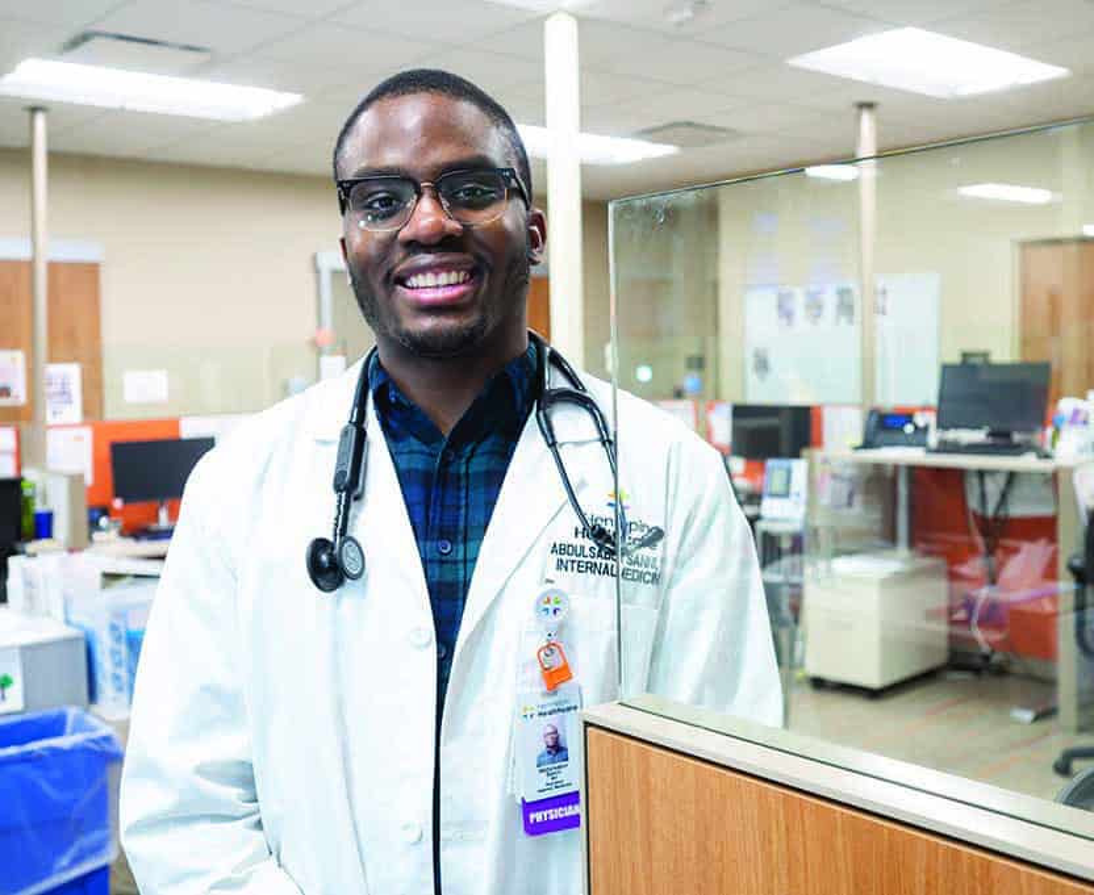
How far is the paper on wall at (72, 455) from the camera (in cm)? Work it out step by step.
Endpoints: (87, 425), (87, 486)
Physical span ≈ 28.3 cm
Span in pixels = 486 - 425 = 61 px
Focal length ≈ 1160 px
Depth = focal length × physical span / span in pixels = 1160 × 28.3 / 61 = 538.2 cm
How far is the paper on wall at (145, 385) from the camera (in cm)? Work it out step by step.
Endpoints: (122, 387), (169, 387)
Physical span ≈ 22.9 cm
Span in pixels = 169 - 122 = 47 px
Depth = focal length × physical span / span in pixels = 1160 × 22.9 / 47 = 565.2 cm
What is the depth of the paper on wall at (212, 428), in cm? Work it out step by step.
Endpoints: (178, 421), (246, 417)
Physical span ≈ 33.8 cm
Span in pixels = √((246 - 178)² + (421 - 417)²) = 68 px
Depth = focal length × physical span / span in pixels = 1160 × 33.8 / 68 = 576.6 cm
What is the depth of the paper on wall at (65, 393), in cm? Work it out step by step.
Endpoints: (62, 362), (64, 425)
Physical span ≈ 30.8 cm
Span in pixels = √((64 - 62)² + (425 - 362)²) = 63 px
Depth = focal length × physical span / span in pixels = 1160 × 30.8 / 63 = 567.1 cm
